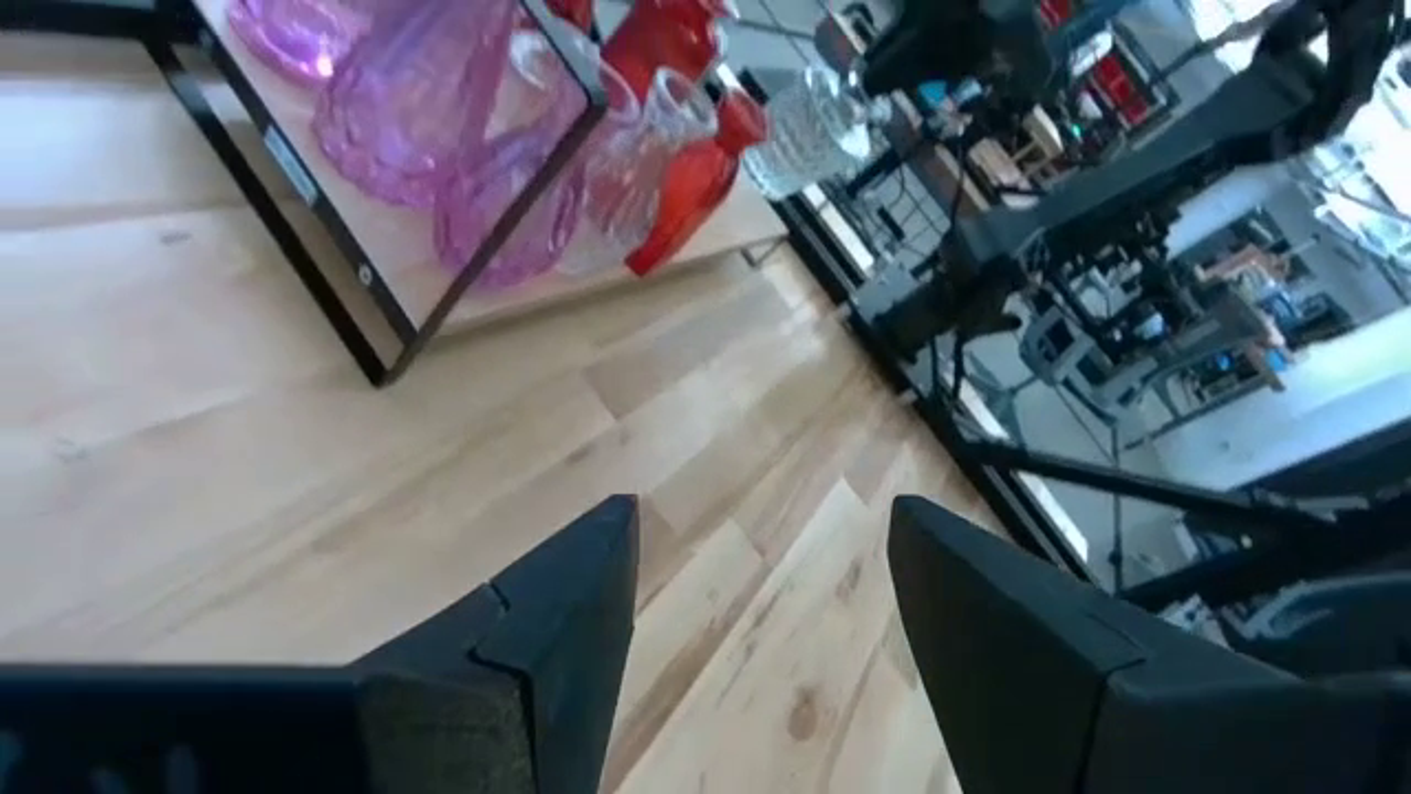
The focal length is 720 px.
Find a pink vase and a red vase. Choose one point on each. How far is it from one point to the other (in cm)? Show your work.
Pink vase: at (408, 98), depth ≈ 30.0 cm
Red vase: at (702, 168), depth ≈ 39.3 cm
Gap in the image plane ≈ 12.3 cm
Depth gap = 39.3 - 30.0 = 9.3 cm
Distance = √(gap in the image plane² + depth gap²) = √(12.3² + 9.3²) = 15.4 cm
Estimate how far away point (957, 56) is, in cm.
45.3
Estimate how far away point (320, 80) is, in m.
0.33
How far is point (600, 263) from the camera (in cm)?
38.0
